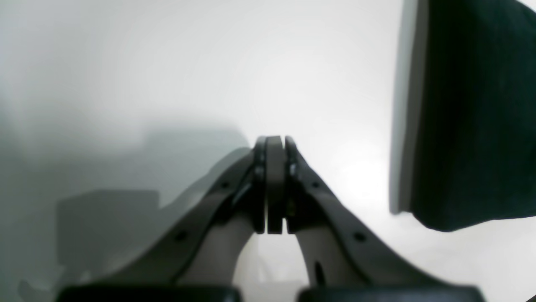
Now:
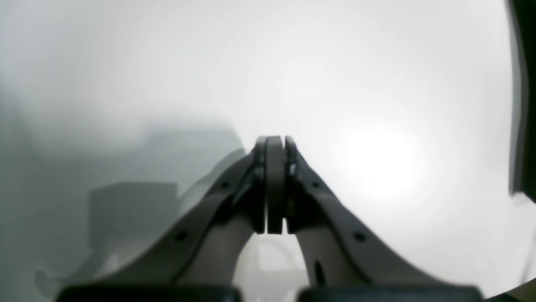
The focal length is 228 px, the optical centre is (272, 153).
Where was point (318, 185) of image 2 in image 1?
on the gripper
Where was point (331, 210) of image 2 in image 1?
on the gripper
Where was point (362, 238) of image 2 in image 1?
on the gripper
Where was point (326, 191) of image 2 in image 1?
on the gripper
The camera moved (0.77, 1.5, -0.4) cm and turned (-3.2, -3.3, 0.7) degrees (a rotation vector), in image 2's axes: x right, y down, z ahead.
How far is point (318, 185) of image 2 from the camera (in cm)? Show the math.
In image 1: it moves with the camera, so can't triangulate
Depth by eye ~ 8.7 cm
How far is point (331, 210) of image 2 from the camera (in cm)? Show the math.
In image 1: it moves with the camera, so can't triangulate
Depth by eye ~ 7.3 cm
